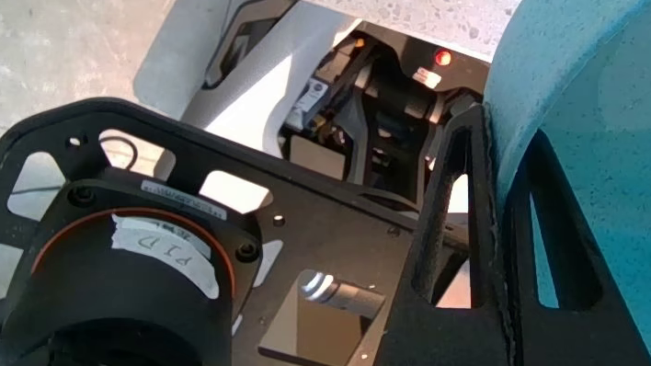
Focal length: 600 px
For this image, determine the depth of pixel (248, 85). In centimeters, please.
Somewhere near 93.5 centimetres.

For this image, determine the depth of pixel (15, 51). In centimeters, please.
Somewhere near 109.0 centimetres.

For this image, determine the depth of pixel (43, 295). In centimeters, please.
Somewhere near 24.6 centimetres.

